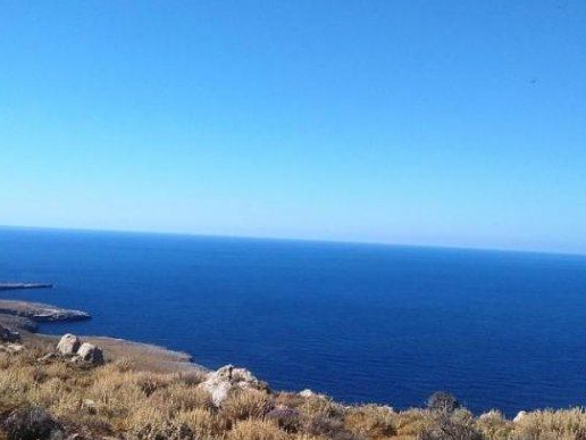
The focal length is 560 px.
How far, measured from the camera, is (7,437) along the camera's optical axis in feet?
24.4

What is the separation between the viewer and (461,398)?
49509 mm

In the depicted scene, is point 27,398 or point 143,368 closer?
point 27,398

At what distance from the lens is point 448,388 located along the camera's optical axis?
53.4 m

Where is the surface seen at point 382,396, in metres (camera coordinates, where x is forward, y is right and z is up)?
(49.67, 7.80, -15.43)

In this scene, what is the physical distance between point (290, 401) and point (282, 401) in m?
0.48

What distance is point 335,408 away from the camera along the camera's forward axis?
14.0m

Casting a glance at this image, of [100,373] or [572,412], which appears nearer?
[572,412]

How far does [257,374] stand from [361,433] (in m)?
45.9

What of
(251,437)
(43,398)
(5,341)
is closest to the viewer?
(251,437)

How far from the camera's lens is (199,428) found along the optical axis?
395 inches

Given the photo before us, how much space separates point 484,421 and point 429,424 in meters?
3.38

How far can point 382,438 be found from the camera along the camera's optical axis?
11.4m

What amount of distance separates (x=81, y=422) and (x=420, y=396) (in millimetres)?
45791

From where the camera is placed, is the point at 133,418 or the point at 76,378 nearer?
the point at 133,418

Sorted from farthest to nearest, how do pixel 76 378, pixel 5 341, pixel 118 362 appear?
pixel 5 341, pixel 118 362, pixel 76 378

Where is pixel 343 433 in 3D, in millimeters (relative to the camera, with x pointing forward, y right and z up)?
(10342, 918, -3893)

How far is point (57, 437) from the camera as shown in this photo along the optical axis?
759 cm

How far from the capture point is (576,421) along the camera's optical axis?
11.9 meters

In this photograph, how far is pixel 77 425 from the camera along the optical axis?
8735 millimetres

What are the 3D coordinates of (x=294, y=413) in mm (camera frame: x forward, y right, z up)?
(11536, 31, -3936)

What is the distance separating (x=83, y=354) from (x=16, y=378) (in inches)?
364

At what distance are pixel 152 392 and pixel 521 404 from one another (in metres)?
44.1
